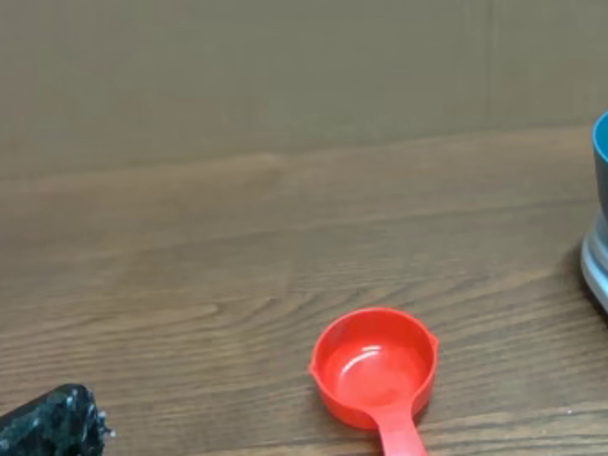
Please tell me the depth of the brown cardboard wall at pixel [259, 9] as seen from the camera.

554 millimeters

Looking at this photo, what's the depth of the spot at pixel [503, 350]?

330 millimeters

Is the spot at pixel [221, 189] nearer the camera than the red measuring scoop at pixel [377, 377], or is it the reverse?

the red measuring scoop at pixel [377, 377]

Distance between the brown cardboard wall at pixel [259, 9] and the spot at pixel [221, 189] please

171 millimeters

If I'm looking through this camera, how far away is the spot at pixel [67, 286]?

454 millimeters

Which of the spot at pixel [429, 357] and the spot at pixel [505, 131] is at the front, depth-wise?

the spot at pixel [429, 357]

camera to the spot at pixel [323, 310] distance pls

387 millimeters

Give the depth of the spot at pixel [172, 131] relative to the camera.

617 millimeters

